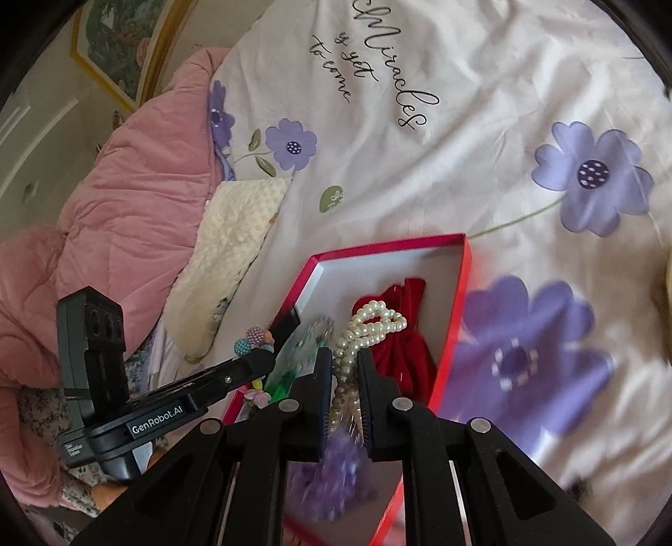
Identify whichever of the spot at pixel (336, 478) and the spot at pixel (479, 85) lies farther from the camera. The spot at pixel (479, 85).
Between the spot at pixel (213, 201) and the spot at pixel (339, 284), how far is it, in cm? Roughly 51.7 cm.
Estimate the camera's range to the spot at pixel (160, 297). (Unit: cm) Roughly 52.4 cm.
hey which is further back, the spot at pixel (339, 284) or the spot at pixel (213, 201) The spot at pixel (213, 201).
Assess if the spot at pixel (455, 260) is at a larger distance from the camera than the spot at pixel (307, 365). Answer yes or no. No.
